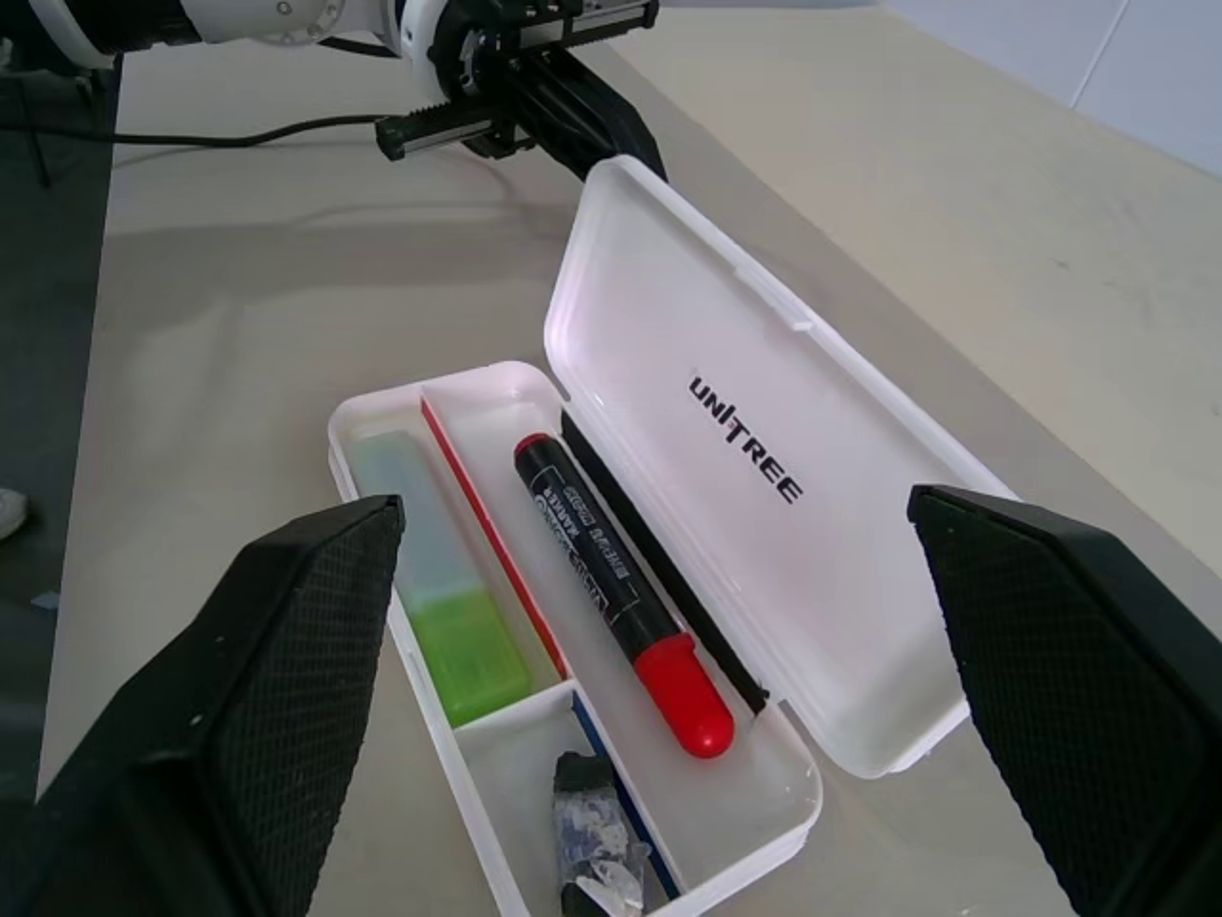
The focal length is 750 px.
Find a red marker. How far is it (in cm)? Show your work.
Position in the image: (659, 650)
Endpoints: (600, 609), (646, 582)
Size in the image = sqrt((646 - 600)**2 + (609 - 582)**2) = 53 px
True size ~ 1.6 cm
Depth = focal length * true size / size in the image = 750 * 1.6 / 53 = 22.6 cm
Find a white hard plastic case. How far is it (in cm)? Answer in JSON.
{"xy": [770, 457], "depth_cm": 22.0}
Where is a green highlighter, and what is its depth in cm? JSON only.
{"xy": [472, 658], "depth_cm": 20.8}
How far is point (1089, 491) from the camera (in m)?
0.30
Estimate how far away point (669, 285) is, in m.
0.24
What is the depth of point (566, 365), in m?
0.29
